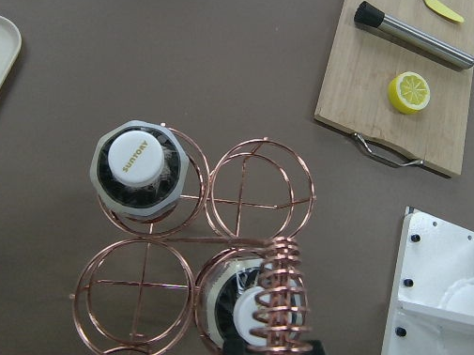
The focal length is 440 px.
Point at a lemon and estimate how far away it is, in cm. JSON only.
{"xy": [407, 89], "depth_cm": 63.6}
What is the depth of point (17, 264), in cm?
46.3
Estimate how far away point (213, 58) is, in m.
0.597
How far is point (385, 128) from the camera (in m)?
0.630
